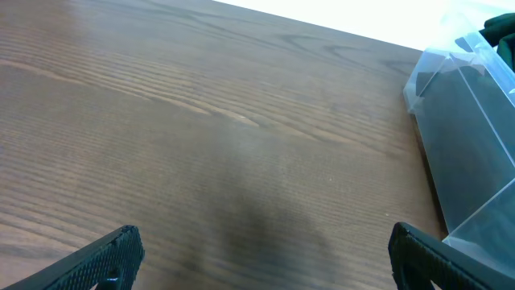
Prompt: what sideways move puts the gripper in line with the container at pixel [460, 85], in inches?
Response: Right: 8.7 in

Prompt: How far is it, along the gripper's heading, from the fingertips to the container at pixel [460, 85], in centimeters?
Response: 21.4 cm

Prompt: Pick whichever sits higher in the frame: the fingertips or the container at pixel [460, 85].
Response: The container at pixel [460, 85]

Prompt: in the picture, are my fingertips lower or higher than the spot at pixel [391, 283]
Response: Higher

